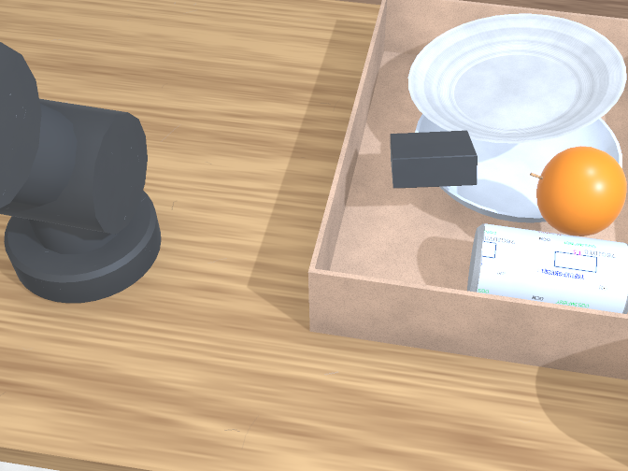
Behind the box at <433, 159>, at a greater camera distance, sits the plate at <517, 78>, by 129 mm.
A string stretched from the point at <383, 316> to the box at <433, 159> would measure 134 mm.
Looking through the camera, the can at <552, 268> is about 581 mm away.
